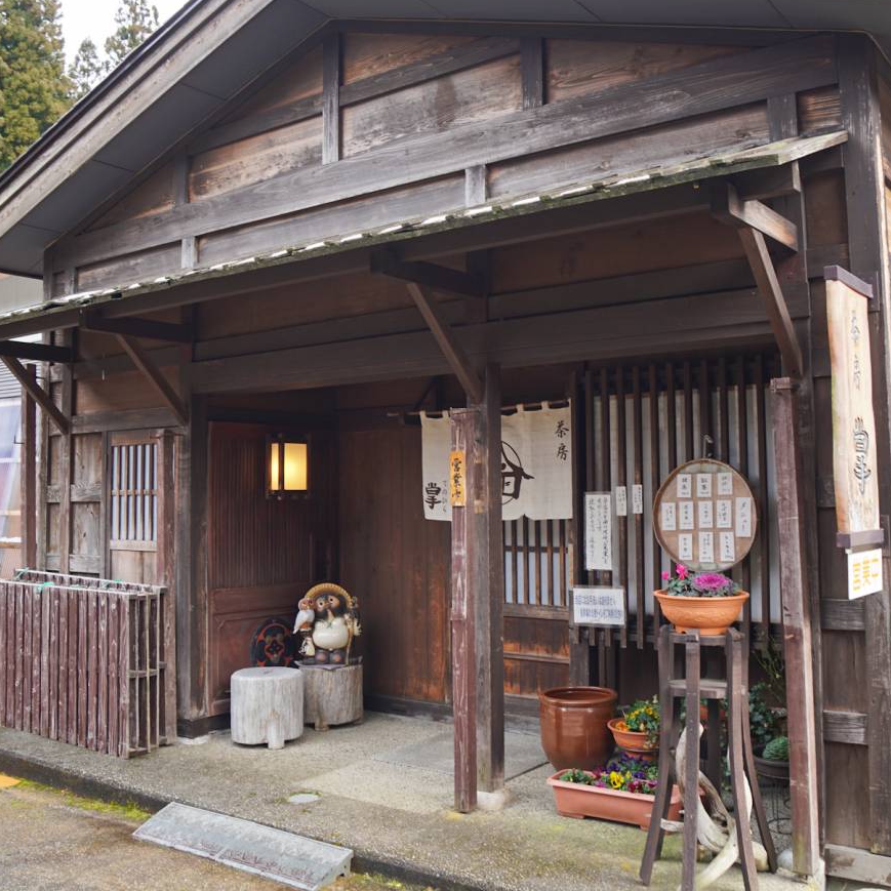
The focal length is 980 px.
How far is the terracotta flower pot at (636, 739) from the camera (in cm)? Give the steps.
Opposite edges: (607, 724), (657, 749)
Actual size ~ 31.2 cm
Size in pixels = sqrt((657 - 607)**2 + (749 - 724)**2) = 56 px
Depth = focal length * actual size / size in pixels = 980 * 31.2 / 56 = 546.0 cm
